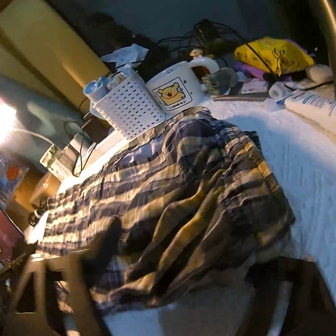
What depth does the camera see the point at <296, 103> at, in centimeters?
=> 12.9 cm
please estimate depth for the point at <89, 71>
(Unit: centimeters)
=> 28.4 cm
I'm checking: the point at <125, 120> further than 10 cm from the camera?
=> yes
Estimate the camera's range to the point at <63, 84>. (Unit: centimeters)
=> 29.7 cm
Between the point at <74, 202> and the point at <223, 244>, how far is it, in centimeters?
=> 29.0 cm
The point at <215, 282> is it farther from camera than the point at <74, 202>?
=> no
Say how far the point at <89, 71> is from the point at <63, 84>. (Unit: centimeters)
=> 8.5 cm
